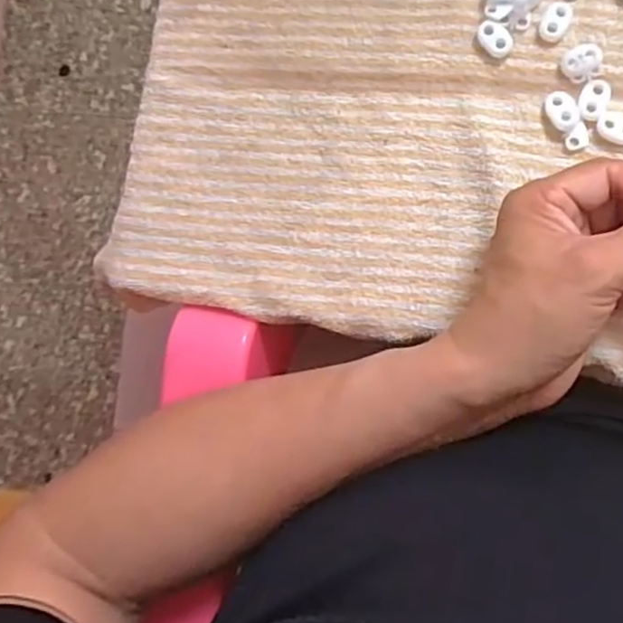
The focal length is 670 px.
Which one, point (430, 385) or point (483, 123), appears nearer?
point (430, 385)

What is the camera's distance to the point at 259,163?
1.248 feet

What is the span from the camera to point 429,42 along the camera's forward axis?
1.161 ft

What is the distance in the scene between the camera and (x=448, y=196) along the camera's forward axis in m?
0.354

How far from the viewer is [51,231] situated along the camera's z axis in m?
0.974

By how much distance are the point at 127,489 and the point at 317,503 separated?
88 mm

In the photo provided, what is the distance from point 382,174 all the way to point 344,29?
0.288 ft

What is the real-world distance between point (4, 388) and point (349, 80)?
79.5 centimetres

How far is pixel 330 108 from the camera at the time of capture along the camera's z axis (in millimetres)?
369

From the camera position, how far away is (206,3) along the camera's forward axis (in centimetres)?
38.6

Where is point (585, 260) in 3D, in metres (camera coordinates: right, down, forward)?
(0.114, -0.021, 0.266)

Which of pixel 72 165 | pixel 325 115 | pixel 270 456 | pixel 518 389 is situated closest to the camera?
pixel 518 389

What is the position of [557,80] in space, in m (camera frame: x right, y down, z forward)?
(0.133, -0.125, 0.338)

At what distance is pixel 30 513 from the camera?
346 mm

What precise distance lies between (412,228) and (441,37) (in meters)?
0.109

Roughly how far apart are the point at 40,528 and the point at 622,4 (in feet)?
1.280

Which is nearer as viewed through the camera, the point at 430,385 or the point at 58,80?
the point at 430,385

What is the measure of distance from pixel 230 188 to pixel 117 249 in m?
0.078

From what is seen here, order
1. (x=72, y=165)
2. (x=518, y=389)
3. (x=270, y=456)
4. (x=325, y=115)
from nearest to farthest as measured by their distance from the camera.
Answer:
(x=518, y=389), (x=270, y=456), (x=325, y=115), (x=72, y=165)

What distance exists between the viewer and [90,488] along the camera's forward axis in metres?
0.341

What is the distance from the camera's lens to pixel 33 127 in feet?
3.253

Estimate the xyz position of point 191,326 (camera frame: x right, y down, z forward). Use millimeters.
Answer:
(-65, 7, 391)
